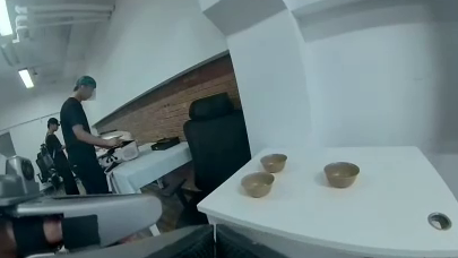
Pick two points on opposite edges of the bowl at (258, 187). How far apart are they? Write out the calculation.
Physical span ≈ 10.1 cm
Edges: (242, 185), (271, 185)
Span in the image = 271 - 242 = 29 px
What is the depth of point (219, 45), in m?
1.074
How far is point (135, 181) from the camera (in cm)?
120.4
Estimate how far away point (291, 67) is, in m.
0.782
